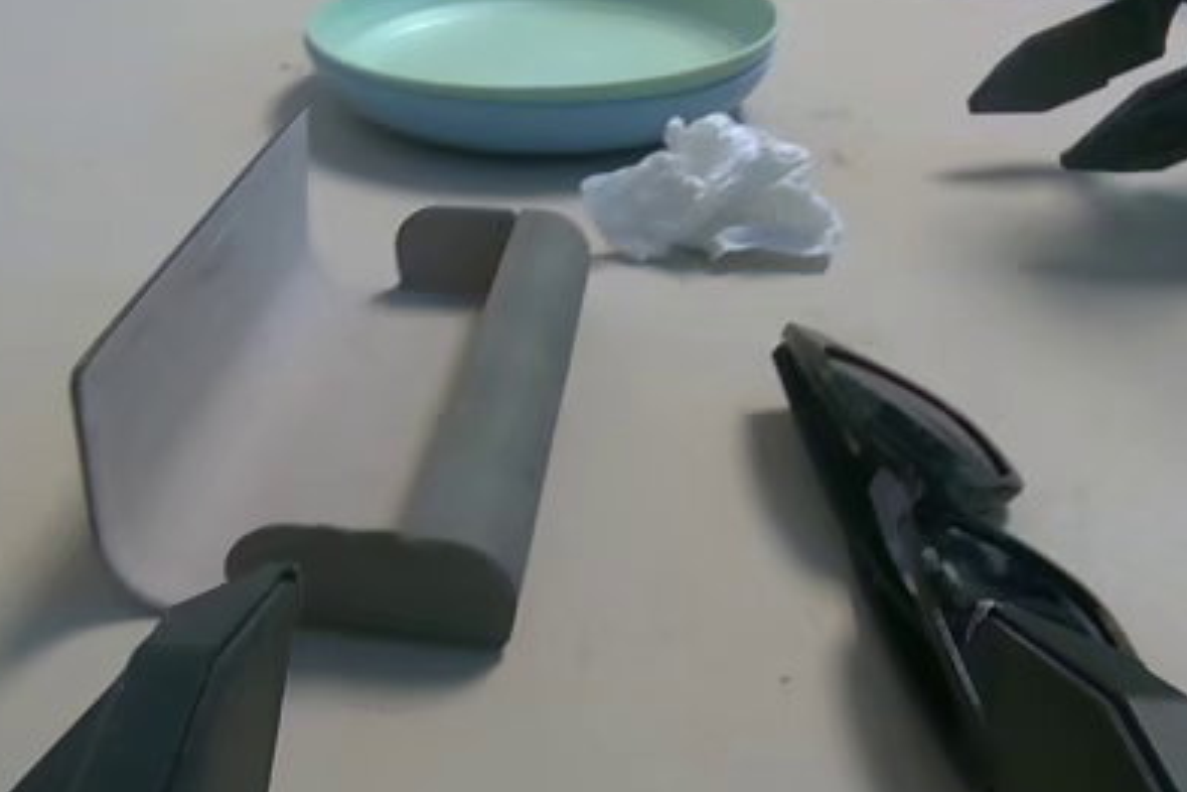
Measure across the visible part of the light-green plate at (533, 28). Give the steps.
Real size ~ 18.5 cm
Edge pixels: (309, 28), (774, 28)
Size in the image = 774 - 309 = 465 px
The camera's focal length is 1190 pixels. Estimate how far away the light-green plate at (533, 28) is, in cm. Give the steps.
Distance from the camera = focal length * real size / size in the image = 1190 * 18.5 / 465 = 47.3 cm
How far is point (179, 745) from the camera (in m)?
0.091
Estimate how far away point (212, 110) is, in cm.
46.3
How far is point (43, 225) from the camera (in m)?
0.382
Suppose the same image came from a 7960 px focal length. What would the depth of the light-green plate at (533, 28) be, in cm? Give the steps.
Distance from the camera = focal length * real size / size in the image = 7960 * 18.5 / 465 = 316.7 cm
